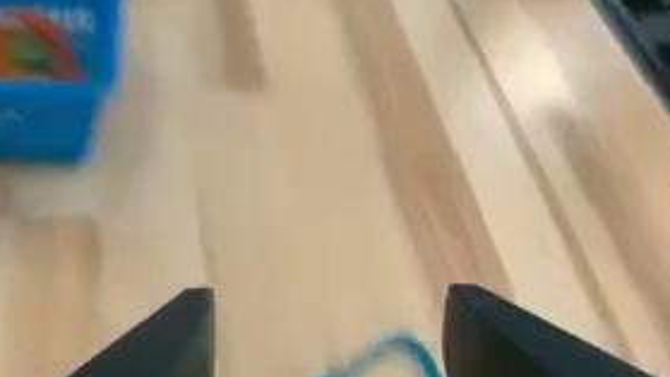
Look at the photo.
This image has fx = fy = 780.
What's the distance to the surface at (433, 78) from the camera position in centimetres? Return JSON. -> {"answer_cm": 44.5}
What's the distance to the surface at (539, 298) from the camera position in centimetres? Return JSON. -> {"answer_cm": 35.3}
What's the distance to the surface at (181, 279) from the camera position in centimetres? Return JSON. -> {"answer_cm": 32.1}
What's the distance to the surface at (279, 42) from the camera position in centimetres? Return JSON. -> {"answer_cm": 44.0}
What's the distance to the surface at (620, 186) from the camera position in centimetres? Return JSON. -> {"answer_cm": 41.3}
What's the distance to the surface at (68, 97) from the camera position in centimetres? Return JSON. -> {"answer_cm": 30.1}
